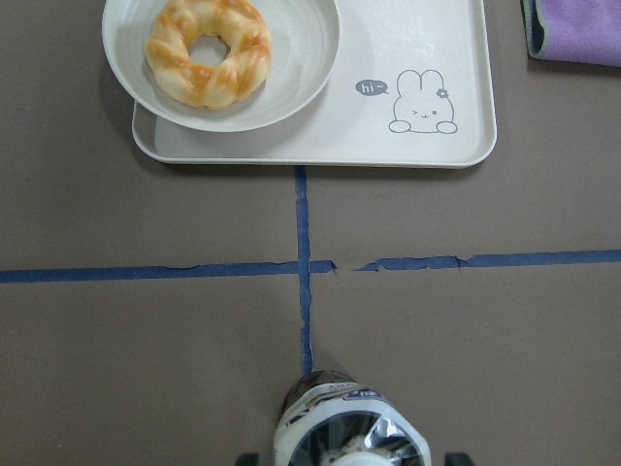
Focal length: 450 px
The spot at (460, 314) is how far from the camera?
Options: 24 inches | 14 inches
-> 14 inches
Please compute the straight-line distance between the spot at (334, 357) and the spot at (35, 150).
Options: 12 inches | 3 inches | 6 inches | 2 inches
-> 12 inches
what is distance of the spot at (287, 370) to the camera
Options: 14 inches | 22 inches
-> 14 inches
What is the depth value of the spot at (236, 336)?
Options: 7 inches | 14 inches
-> 14 inches
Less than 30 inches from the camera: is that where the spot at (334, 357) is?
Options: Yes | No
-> Yes
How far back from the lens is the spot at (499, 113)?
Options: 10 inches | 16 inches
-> 16 inches
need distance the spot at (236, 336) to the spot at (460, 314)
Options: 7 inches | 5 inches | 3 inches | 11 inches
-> 7 inches
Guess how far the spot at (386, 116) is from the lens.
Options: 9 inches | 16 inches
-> 16 inches
